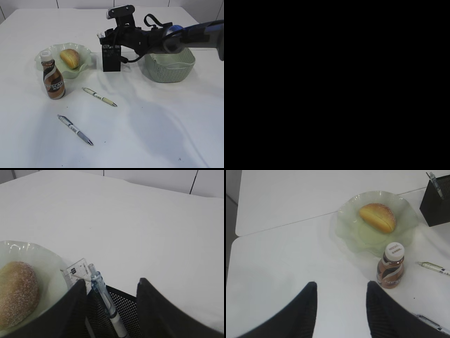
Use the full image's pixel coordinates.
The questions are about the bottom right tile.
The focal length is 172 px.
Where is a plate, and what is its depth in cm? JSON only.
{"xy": [345, 229], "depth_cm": 50.4}
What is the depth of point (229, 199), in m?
1.12
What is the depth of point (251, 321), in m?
0.45
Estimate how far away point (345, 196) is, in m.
0.60
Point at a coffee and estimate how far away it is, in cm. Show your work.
Location: (391, 266)
Endpoints: (377, 265), (403, 265)
Span in pixels = 403 - 377 = 26 px
Real span ≈ 5.3 cm
Distance from the camera = focal length · real span / span in pixels = 172 · 5.3 / 26 = 35.1 cm
